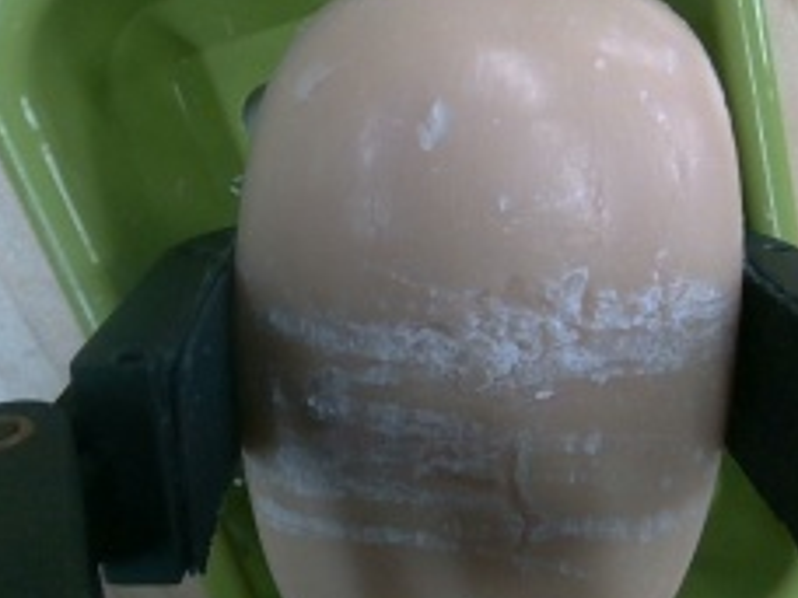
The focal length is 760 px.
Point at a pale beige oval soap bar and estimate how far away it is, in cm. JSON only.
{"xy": [491, 218], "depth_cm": 7.1}
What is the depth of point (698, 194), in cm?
7.5
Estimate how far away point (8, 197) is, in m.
0.120
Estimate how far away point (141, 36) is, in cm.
10.2
